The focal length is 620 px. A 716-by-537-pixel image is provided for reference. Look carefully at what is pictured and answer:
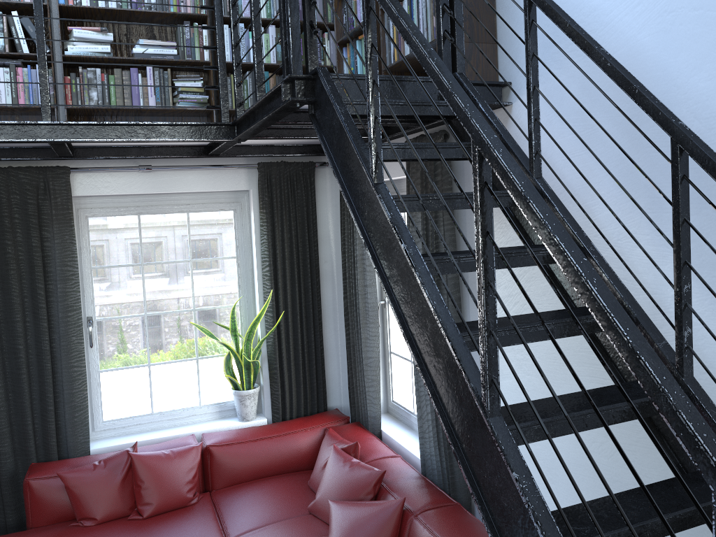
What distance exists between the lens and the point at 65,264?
3.76 meters

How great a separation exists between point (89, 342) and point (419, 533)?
243 cm

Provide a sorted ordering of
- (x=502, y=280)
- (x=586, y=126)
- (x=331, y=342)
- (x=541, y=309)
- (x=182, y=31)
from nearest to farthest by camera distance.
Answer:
(x=586, y=126) < (x=541, y=309) < (x=502, y=280) < (x=182, y=31) < (x=331, y=342)

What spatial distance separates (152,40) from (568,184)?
8.89 ft

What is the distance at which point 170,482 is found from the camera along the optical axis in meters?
3.53

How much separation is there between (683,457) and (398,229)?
0.91 meters

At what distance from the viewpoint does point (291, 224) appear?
4.27 m

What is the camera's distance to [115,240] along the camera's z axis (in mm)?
4100

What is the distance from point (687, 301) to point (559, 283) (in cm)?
46

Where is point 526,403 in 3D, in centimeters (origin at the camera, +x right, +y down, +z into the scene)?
(41, 39, 150)

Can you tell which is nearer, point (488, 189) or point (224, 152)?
point (488, 189)

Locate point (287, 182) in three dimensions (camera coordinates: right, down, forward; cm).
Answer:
(-48, -42, 426)

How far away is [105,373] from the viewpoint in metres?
4.10

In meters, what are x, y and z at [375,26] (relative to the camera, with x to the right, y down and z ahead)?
(0.05, -0.62, 1.78)

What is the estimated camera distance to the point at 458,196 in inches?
75.3

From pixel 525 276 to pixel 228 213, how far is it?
8.02 feet

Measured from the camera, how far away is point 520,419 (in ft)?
4.55

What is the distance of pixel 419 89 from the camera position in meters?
2.38

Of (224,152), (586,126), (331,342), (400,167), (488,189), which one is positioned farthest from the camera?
(331,342)

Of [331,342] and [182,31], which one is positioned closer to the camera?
[182,31]

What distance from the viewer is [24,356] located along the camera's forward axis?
368 cm

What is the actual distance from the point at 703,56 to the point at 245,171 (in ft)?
10.1

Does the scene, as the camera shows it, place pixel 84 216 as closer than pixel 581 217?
No
